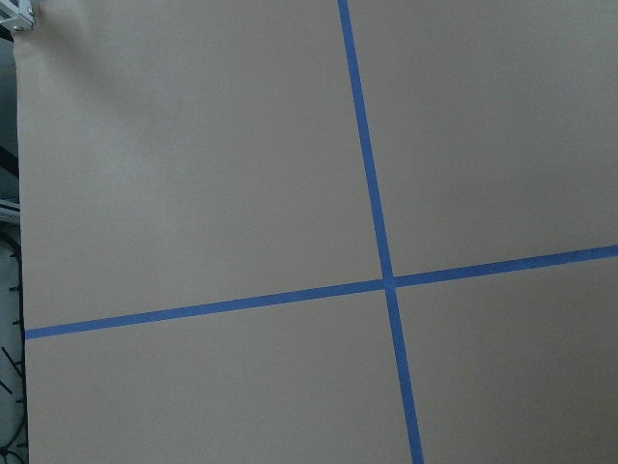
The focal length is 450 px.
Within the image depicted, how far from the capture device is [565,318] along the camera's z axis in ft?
1.294

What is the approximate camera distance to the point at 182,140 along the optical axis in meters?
0.486

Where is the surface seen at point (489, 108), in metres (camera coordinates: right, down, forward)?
(0.172, -0.121, 0.431)

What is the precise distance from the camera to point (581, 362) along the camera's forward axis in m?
0.388

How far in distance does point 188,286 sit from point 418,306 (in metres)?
0.230

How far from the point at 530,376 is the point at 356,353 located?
15.3 centimetres

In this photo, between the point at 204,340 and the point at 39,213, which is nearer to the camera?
the point at 204,340

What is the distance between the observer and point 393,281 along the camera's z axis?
1.396 feet

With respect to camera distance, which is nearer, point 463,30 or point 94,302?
point 463,30

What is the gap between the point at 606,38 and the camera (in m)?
0.420

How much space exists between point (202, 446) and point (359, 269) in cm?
23.1

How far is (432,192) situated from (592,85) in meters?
0.177

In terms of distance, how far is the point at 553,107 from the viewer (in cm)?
42.0

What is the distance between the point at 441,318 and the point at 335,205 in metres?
0.147

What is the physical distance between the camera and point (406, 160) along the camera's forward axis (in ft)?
1.439

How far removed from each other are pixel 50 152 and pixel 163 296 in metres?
0.221

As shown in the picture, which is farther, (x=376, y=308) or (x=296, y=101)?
(x=296, y=101)

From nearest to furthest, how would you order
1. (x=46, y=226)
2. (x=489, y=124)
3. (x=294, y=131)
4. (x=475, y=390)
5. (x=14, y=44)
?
1. (x=475, y=390)
2. (x=489, y=124)
3. (x=294, y=131)
4. (x=46, y=226)
5. (x=14, y=44)

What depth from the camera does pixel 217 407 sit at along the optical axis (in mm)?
440

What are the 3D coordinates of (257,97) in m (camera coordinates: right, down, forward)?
(-0.055, -0.146, 0.477)

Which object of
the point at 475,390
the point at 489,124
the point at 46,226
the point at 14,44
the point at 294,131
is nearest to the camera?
the point at 475,390

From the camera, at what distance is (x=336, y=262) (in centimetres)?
43.8

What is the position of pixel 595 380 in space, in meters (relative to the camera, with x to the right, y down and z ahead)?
(0.245, 0.125, 0.384)
